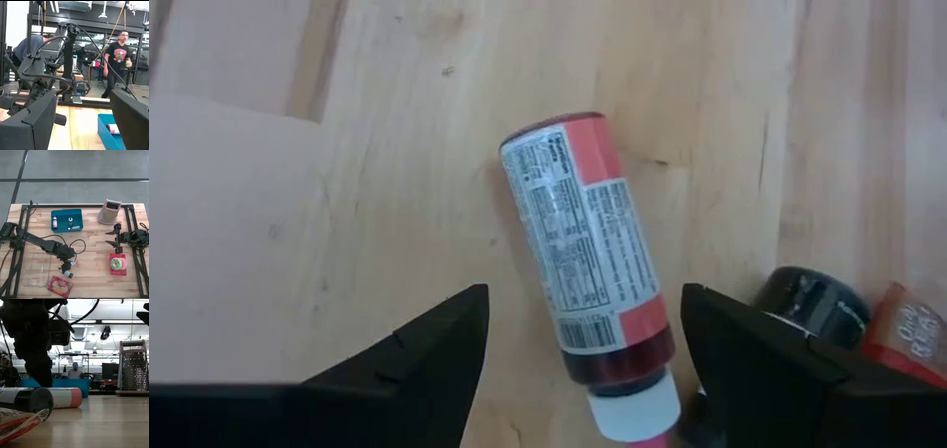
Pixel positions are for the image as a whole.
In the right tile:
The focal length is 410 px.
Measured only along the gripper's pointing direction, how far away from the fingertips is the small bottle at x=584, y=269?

0.2 inches ahead.

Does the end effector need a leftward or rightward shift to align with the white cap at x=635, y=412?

Confirmed: right.

